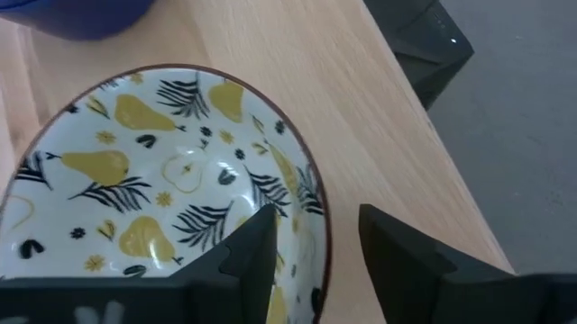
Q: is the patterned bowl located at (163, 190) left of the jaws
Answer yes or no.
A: yes
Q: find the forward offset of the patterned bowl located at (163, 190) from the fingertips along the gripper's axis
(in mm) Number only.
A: 28
